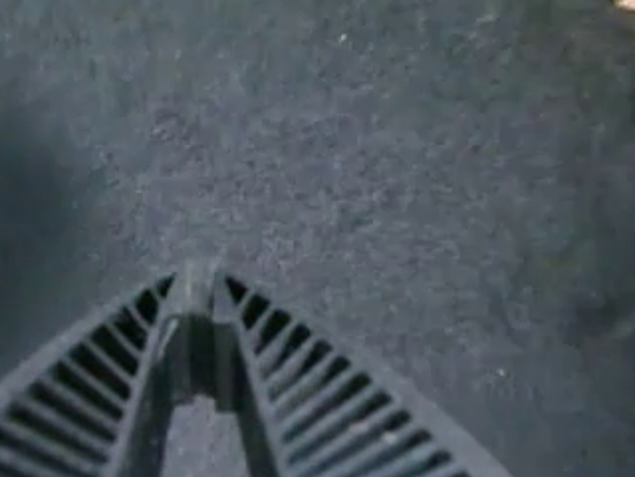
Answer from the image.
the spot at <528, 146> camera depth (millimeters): 196
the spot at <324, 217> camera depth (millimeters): 181
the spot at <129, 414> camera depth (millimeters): 101
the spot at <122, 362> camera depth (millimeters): 113
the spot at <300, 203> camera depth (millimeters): 180
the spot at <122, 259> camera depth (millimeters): 172
